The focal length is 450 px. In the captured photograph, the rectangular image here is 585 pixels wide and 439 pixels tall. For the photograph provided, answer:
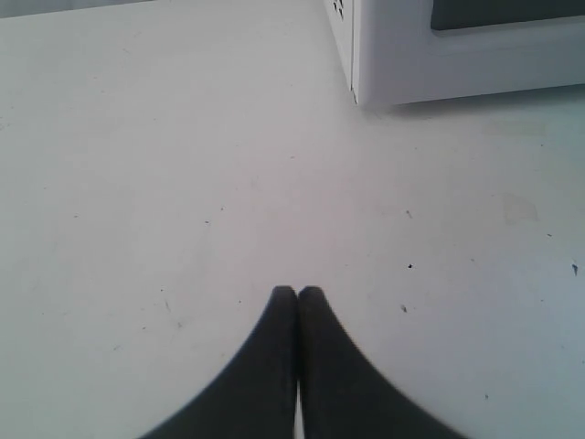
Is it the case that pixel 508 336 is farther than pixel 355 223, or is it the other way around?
pixel 355 223

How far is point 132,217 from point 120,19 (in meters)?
0.386

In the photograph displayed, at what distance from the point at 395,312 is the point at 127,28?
517 millimetres

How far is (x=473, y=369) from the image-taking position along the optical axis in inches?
9.61

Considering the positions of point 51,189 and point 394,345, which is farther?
point 51,189

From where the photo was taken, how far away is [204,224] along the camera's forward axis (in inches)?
13.45

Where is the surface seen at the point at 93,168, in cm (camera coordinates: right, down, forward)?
(-17.5, -2.7, 40.1)

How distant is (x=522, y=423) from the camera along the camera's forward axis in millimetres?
226

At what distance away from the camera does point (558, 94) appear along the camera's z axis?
1.425 feet

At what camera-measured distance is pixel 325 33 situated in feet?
1.822

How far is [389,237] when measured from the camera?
1.053ft

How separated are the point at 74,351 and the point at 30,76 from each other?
0.393 meters

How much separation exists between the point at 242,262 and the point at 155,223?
8.2 cm

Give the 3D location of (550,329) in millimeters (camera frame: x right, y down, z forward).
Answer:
(149, 75, 260)

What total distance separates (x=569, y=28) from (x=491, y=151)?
0.411 feet

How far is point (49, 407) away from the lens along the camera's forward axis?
246 mm

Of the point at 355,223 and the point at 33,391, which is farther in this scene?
the point at 355,223

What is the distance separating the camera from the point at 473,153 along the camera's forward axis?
0.384 m

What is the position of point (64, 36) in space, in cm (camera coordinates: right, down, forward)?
(-29.5, -21.3, 59.3)

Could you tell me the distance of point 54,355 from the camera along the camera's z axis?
0.868ft
